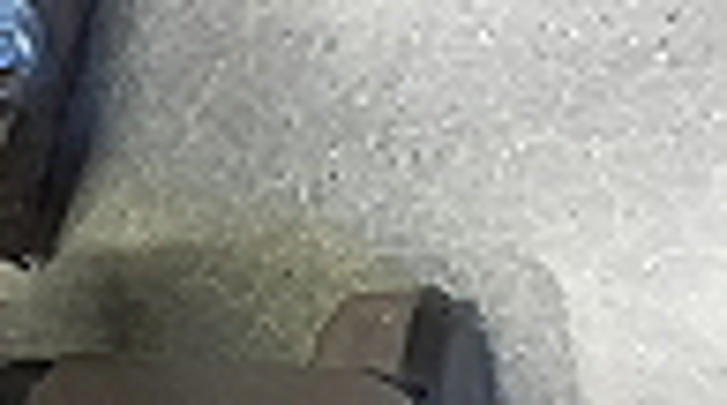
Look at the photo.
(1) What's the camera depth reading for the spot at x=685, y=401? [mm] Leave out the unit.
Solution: 402
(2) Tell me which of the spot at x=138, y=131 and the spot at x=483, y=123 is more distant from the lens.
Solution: spot at x=138, y=131
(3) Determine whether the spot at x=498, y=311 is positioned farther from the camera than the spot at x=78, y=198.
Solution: nope
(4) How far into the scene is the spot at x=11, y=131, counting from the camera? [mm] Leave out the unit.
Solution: 512
